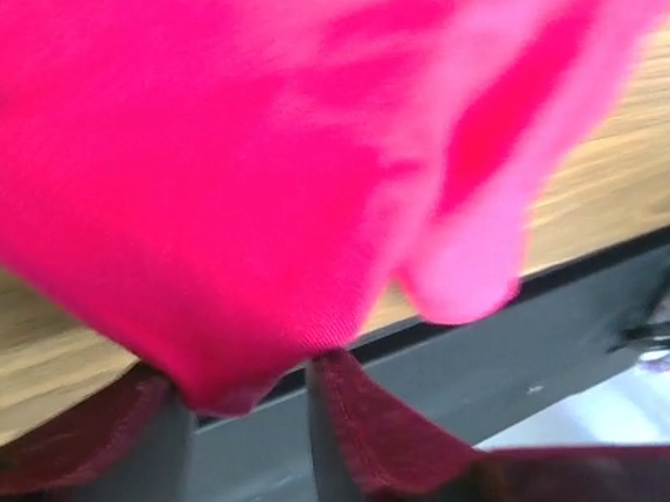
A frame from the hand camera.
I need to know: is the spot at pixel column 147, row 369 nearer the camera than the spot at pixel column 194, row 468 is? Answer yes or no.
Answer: no
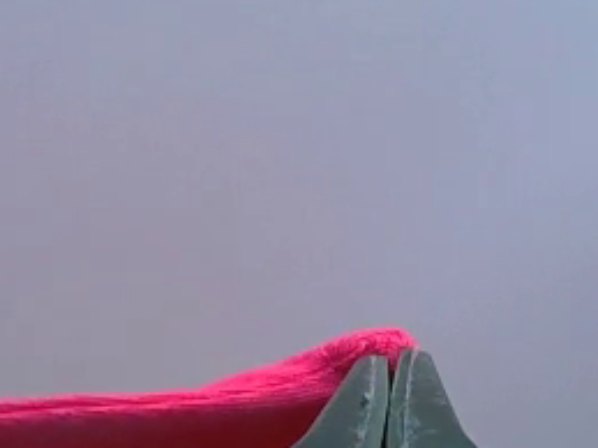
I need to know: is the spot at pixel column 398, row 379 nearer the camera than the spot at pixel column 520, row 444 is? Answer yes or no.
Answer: yes
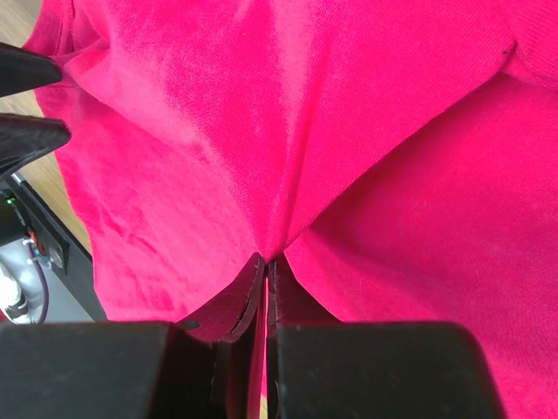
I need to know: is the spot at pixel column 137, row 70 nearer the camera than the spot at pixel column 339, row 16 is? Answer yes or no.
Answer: no
